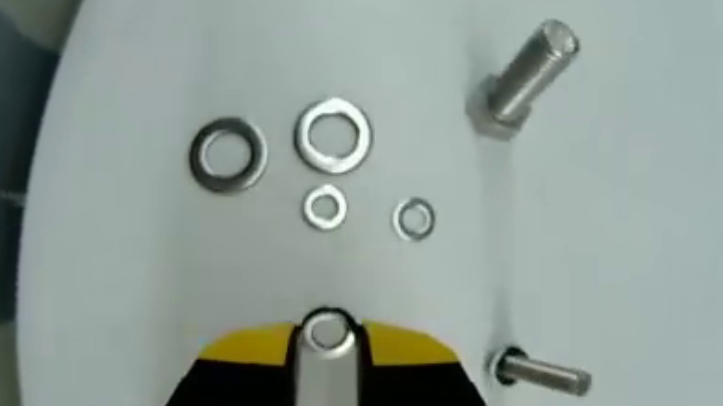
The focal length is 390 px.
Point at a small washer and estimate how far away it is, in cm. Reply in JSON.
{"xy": [325, 191], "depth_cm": 16.8}
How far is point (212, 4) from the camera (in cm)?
20.3
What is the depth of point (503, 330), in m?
0.15
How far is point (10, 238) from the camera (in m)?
0.18
